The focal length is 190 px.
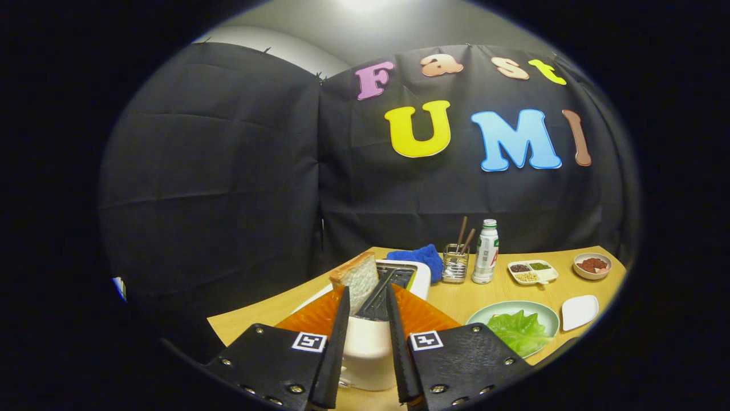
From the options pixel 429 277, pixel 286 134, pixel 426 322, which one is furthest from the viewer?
pixel 286 134

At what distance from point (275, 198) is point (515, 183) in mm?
1091

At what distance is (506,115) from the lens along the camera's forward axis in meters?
0.531

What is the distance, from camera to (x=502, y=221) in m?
0.625

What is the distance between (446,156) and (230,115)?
101.1 centimetres

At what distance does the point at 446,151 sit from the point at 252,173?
88.0cm

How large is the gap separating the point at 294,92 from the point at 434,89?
2.627 ft

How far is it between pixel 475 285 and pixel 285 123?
118.5cm

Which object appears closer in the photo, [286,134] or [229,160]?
[229,160]

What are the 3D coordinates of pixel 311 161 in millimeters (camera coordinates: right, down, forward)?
(-353, -349, 1038)

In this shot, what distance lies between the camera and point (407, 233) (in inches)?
33.84

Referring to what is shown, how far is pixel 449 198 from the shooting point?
0.741 m

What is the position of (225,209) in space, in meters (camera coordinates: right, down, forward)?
(-0.616, -0.018, 0.617)

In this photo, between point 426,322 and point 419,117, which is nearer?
point 426,322

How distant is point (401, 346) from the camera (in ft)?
0.201

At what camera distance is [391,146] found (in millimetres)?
850

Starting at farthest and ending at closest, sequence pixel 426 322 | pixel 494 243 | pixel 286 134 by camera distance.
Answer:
pixel 286 134
pixel 494 243
pixel 426 322

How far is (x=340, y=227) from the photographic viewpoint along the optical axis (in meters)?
1.070

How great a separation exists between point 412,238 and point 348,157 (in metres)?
0.596

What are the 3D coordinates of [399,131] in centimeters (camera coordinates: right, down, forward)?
(13.8, -45.5, 81.9)

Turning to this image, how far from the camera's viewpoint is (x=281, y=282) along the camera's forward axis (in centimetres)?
85.8

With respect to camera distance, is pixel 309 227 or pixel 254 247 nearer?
pixel 254 247

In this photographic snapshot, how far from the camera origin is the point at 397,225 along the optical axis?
2.894 feet
